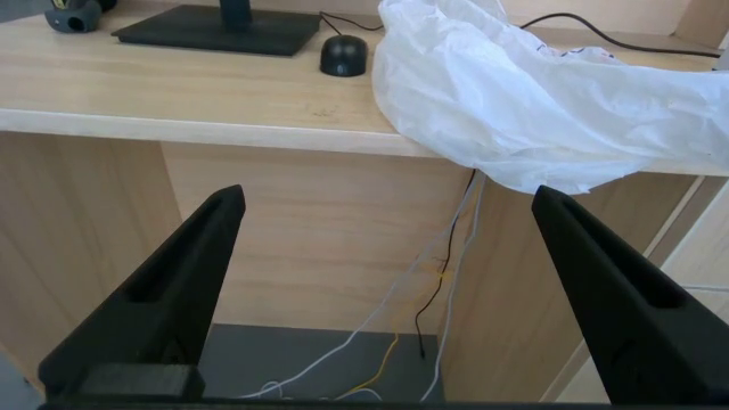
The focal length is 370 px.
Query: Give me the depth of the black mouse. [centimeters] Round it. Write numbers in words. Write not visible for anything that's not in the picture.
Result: Thirty-nine centimetres.
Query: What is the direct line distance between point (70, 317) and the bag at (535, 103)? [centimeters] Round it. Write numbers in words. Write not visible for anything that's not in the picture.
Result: Seventy-nine centimetres.
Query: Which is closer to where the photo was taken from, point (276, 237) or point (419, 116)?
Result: Point (419, 116).
